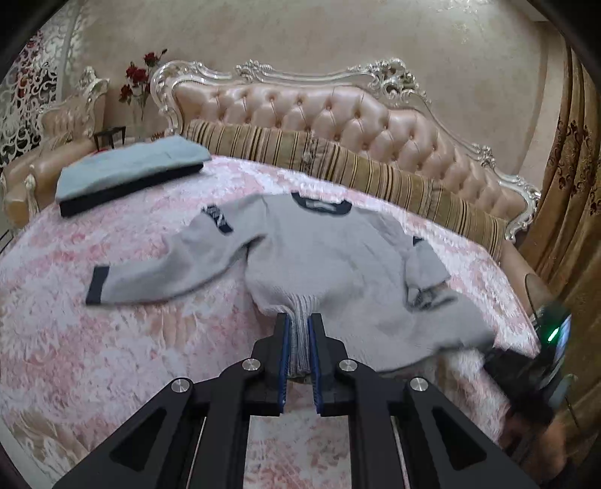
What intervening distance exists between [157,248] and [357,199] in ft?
1.629

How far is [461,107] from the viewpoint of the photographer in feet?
2.774

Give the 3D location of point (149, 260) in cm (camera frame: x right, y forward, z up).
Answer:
(-20.2, 27.2, 0.0)

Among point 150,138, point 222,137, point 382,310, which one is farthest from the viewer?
point 150,138

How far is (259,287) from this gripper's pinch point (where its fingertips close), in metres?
0.138

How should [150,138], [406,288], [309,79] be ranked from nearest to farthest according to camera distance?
[406,288]
[309,79]
[150,138]

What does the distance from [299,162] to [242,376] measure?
877 mm

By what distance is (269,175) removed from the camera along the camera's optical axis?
1.888 feet

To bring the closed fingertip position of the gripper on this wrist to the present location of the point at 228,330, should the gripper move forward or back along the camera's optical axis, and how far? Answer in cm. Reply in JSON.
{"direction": "forward", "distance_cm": 11.3}

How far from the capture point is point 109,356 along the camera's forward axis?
0.564ft

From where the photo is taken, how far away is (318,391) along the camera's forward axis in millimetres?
70

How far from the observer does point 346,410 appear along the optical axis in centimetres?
6.5

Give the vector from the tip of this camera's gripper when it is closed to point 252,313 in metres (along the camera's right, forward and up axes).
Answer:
(-0.053, 0.139, -0.029)

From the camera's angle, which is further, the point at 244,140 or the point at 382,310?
the point at 244,140

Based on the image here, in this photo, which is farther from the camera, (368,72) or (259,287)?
(368,72)

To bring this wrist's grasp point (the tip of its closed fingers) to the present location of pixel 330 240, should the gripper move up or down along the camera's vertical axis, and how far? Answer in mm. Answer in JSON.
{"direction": "up", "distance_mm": 68}

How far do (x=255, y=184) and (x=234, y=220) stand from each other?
0.603ft

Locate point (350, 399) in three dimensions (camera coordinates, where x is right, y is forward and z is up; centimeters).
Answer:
(1.8, 6.5, -4.6)

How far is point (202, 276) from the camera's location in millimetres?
286

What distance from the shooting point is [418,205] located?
2.756 feet

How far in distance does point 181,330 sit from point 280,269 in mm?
147

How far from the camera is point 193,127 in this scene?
79.3cm

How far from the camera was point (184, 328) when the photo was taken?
22.9 centimetres

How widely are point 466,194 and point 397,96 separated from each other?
608 mm

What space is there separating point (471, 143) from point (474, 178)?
0.268 m

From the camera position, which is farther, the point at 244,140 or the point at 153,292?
the point at 244,140

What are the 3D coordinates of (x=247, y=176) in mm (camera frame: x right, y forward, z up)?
(-125, 548, 211)
